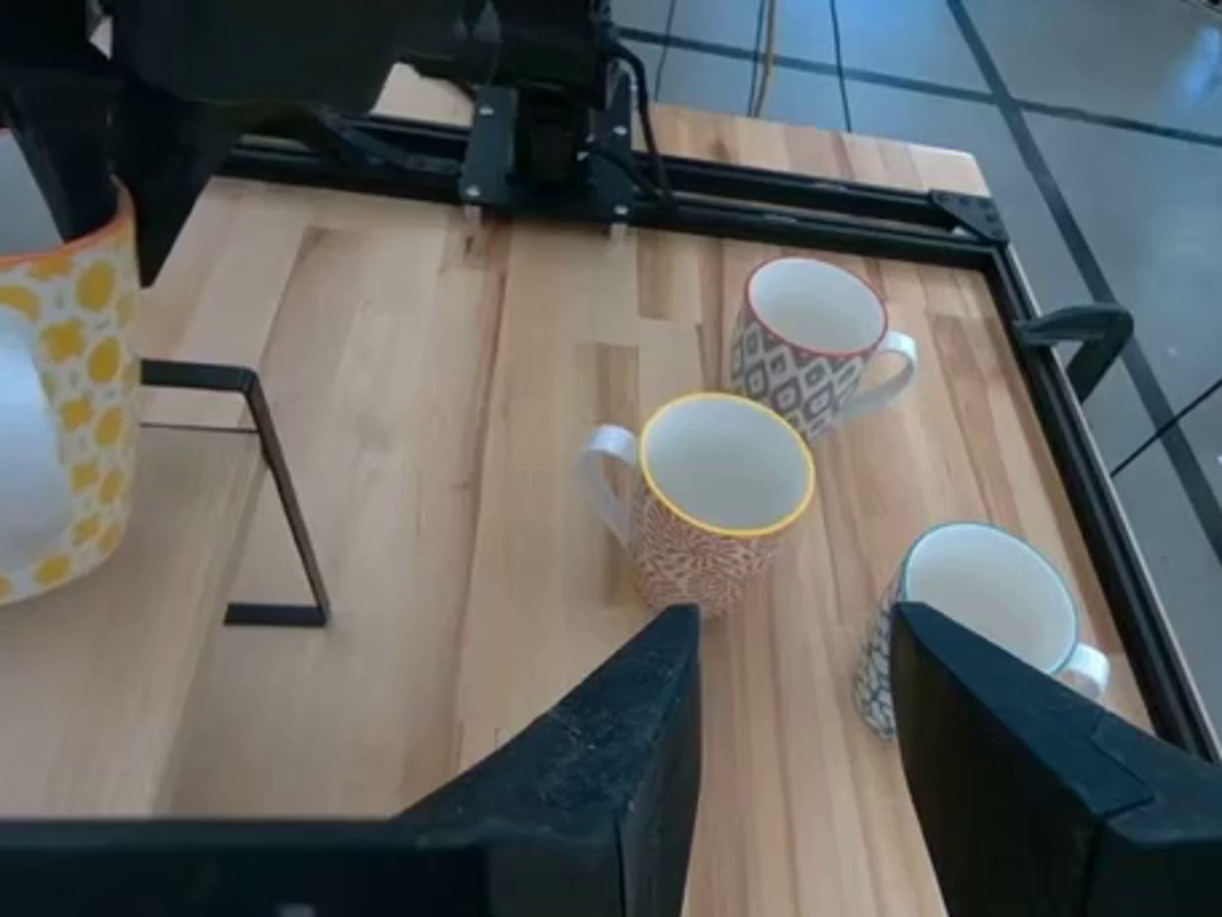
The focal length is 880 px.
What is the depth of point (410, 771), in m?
0.403
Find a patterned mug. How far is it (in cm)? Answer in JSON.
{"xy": [816, 332], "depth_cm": 51.3}
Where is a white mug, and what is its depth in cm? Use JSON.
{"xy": [977, 573], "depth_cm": 42.1}
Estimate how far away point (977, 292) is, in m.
0.730
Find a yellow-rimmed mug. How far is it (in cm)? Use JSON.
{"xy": [720, 458], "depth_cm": 44.1}
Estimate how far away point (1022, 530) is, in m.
0.577
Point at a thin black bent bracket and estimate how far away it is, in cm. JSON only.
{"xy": [185, 375], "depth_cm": 29.0}
